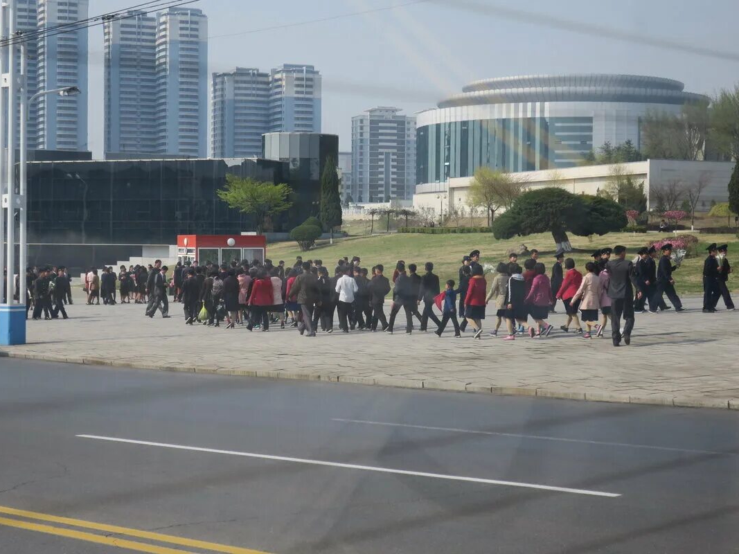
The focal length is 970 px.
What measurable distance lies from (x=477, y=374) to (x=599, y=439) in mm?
5314

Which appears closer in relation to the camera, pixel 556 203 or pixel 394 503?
pixel 394 503

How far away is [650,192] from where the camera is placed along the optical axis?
69.8 meters

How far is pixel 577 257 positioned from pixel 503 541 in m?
43.4

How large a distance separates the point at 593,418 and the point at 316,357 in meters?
7.38

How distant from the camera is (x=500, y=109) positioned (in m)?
15.3

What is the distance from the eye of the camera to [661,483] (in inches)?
303

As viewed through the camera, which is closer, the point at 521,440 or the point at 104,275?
the point at 521,440

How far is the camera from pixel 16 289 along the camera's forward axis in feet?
103

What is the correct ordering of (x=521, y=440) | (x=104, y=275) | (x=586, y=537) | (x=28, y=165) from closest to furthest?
(x=586, y=537) < (x=521, y=440) < (x=104, y=275) < (x=28, y=165)

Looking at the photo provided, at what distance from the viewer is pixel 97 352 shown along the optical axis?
19305mm

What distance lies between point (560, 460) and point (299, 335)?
1478 centimetres

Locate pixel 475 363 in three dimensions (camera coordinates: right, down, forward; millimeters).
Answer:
(1813, 1488, 16697)

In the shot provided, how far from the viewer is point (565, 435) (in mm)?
10153

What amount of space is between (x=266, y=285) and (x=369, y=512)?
17.7m

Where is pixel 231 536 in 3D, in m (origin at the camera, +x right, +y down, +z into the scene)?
(-0.86, 1.62, 6.06)

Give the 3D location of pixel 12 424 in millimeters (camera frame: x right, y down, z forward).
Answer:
(-3864, 1599, 10481)

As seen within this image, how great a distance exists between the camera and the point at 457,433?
1024 centimetres

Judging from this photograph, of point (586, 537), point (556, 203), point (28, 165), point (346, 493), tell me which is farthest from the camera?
point (28, 165)

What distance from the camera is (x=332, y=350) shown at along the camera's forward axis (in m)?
19.3

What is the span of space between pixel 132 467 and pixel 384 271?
141 ft

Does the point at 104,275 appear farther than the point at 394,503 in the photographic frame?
Yes

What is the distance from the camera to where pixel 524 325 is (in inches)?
936
